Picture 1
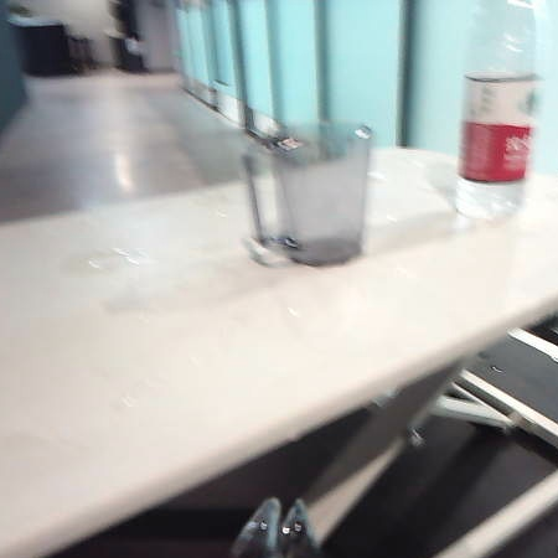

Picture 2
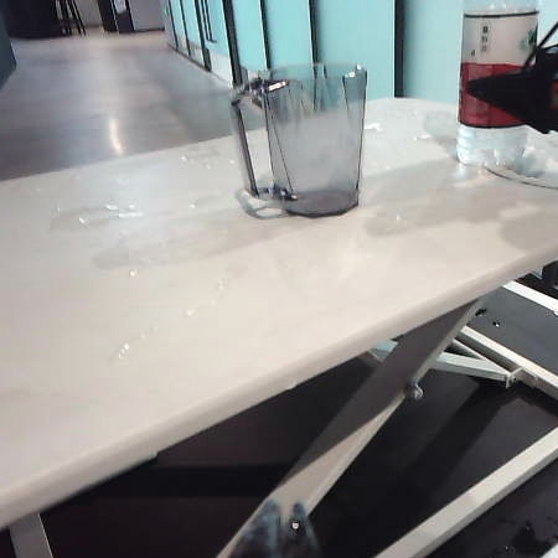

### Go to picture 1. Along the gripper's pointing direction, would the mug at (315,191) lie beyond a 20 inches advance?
No

